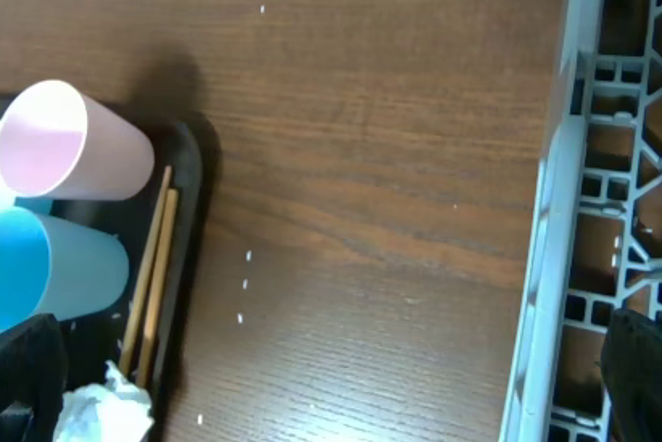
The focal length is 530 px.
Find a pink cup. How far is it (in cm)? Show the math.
Pixel: (73, 152)
Edges: (72, 199), (79, 93)
Size in pixels = sqrt((79 - 72)^2 + (199 - 93)^2) = 106 px
Real size: about 6.8 cm
Distance from the camera = focal length * real size / size in pixels = 530 * 6.8 / 106 = 34.0 cm
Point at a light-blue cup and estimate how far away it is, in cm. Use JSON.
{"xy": [76, 283], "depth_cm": 33.2}
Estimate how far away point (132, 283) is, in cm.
38.3
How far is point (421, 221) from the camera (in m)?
0.329
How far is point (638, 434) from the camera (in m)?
0.084
